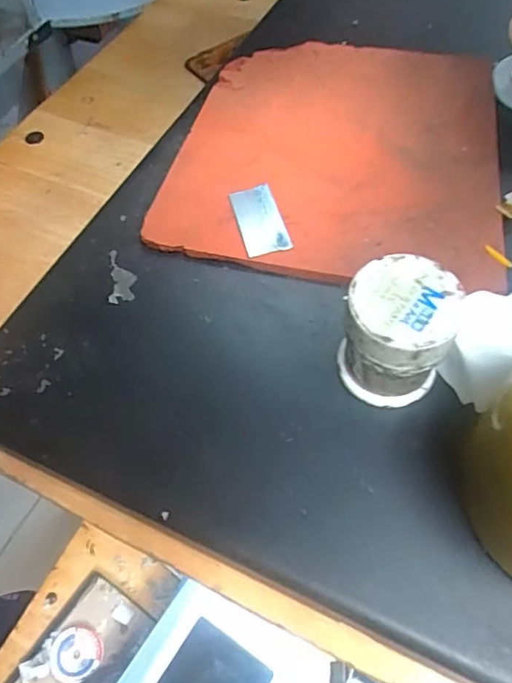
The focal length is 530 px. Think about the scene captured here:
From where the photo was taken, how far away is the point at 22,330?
0.210 metres

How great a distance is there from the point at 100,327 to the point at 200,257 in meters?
0.049

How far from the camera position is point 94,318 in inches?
8.36

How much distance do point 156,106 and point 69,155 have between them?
0.208 ft

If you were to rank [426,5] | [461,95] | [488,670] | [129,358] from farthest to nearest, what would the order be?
[426,5], [461,95], [129,358], [488,670]

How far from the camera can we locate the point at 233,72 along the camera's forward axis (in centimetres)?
27.9

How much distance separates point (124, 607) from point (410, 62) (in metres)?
0.531

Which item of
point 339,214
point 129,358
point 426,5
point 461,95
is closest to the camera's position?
point 129,358

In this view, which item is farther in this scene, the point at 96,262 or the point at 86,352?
the point at 96,262

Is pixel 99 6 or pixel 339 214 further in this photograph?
pixel 99 6

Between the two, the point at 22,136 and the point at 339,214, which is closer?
the point at 339,214

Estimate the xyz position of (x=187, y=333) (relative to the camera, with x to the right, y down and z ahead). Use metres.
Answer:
(-0.027, -0.003, 0.208)

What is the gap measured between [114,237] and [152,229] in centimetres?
2.1

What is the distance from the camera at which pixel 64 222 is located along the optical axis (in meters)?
0.271

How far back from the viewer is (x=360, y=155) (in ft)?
0.782

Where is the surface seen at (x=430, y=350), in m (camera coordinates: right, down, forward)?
(0.049, 0.002, 0.150)

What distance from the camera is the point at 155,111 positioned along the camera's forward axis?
321 millimetres

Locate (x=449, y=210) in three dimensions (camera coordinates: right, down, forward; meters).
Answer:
(0.080, -0.054, 0.220)

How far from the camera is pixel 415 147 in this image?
23.9cm

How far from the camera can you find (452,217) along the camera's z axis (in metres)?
0.218

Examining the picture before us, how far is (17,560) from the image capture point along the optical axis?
4.557 feet

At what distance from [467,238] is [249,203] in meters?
0.091

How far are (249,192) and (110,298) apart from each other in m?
0.075
